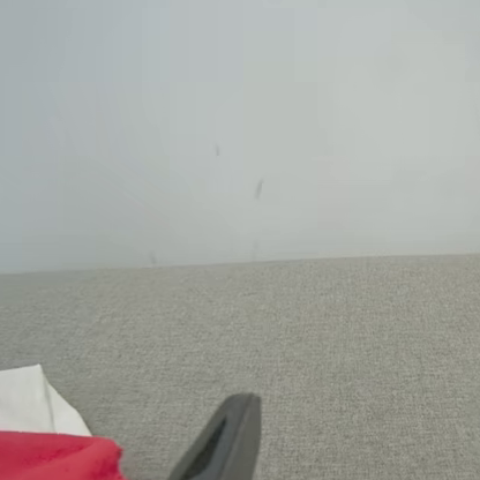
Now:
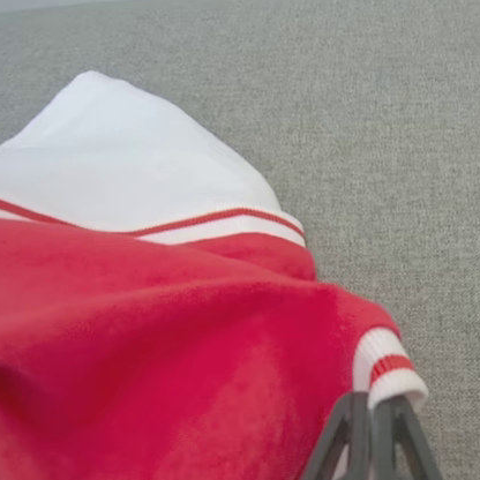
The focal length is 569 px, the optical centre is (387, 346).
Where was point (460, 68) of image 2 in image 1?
[461, 345]
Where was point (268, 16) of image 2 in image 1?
[299, 295]
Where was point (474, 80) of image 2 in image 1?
[473, 355]
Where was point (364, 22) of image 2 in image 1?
[378, 303]
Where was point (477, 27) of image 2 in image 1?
[468, 308]
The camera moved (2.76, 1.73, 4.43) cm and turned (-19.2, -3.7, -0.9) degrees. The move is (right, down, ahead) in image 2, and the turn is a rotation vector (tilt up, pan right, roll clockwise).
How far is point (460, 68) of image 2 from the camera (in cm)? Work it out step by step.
Match in image 1: (461, 345)
Lens distortion: small
Corrected for the turn = (461, 345) rotated by (19.2, 3.7, 0.9) degrees = (506, 147)
Disparity in y = 147 − 68 = 79 px
Pixels from centre = 147 − 346 = -199 px
Depth = (focal length × move down − pixels from centre × move ahead) ÷ disparity = (569 × 1.73 − (-199) × 4.43) ÷ 79 = (984.37 − (-881.57)) ÷ 79 = 1865.94 ÷ 79 = 23.6 cm
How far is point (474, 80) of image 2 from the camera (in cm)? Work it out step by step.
Match in image 1: (473, 355)
Lens distortion: small
Corrected for the turn = (473, 355) rotated by (19.2, 3.7, 0.9) degrees = (518, 158)
Disparity in y = 158 − 80 = 78 px
Pixels from centre = 158 − 346 = -188 px
Depth = (focal length × move down − pixels from centre × move ahead) ÷ disparity = (569 × 1.73 − (-188) × 4.43) ÷ 78 = (984.37 − (-832.84)) ÷ 78 = 1817.21 ÷ 78 = 23.3 cm
